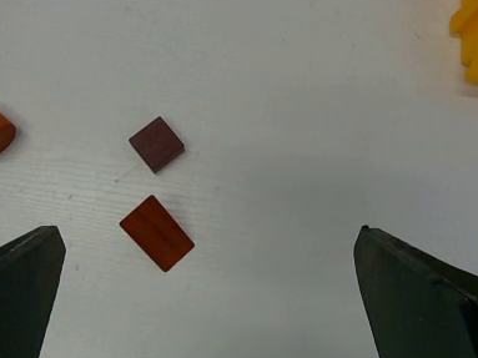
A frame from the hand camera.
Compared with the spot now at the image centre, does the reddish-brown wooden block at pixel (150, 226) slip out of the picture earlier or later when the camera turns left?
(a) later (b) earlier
(a)
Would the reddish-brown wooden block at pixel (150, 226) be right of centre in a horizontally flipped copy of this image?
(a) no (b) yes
(b)
